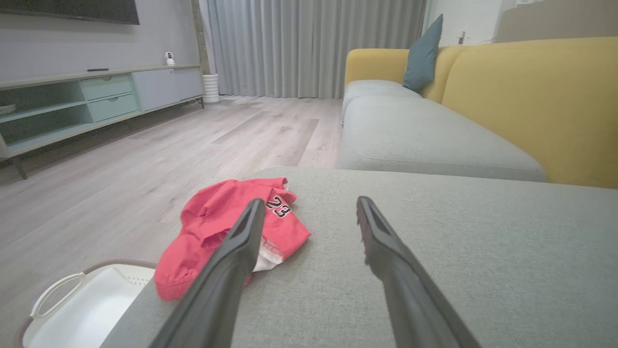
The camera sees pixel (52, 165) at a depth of 141 centimetres.
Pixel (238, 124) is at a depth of 224 centimetres.
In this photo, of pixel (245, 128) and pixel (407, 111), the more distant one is pixel (245, 128).
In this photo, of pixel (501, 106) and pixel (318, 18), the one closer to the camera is pixel (501, 106).
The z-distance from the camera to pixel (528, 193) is 40 centimetres.
